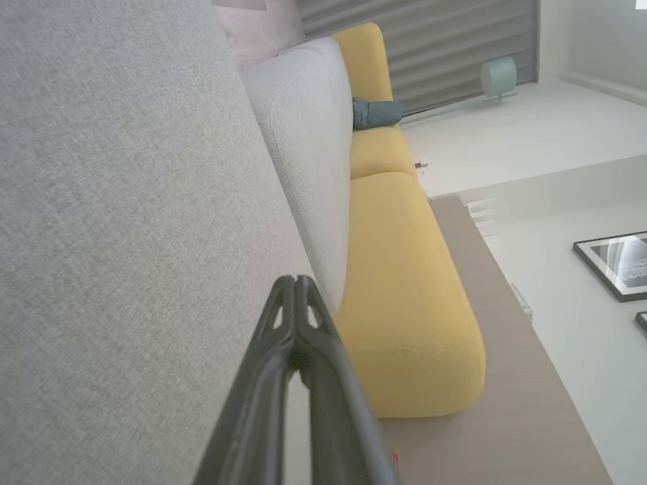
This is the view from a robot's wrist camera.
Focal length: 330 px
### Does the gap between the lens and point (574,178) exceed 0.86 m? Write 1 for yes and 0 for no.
1

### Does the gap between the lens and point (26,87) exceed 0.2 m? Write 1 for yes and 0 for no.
0

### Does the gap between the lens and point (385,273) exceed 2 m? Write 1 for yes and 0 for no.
0

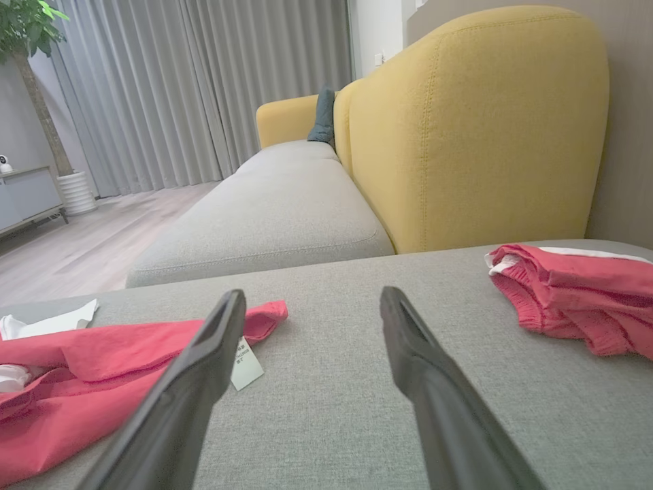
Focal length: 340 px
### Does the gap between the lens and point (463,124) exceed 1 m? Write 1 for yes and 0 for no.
0

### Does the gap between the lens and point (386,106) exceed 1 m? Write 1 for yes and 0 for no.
0

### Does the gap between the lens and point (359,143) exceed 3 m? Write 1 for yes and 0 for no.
0

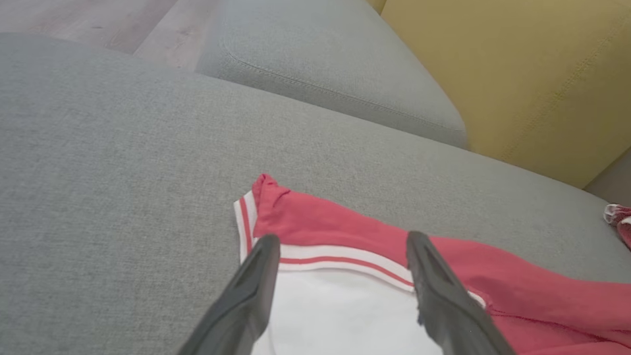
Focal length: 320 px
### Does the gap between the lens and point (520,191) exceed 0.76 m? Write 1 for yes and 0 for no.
0

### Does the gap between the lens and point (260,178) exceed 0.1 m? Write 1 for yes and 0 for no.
1

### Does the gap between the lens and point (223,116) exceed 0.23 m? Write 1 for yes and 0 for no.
1

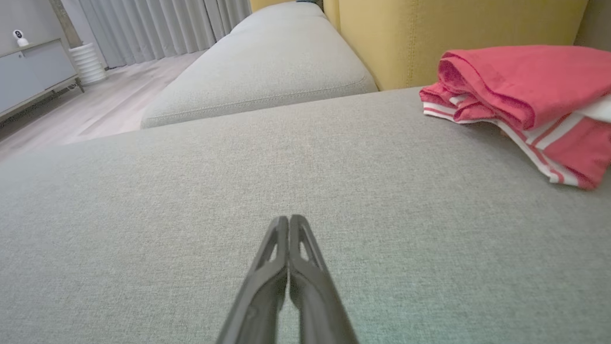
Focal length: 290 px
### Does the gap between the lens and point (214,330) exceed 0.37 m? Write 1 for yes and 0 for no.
0

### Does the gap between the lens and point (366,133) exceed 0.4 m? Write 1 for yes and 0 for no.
0

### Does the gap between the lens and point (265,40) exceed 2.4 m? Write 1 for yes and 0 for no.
0

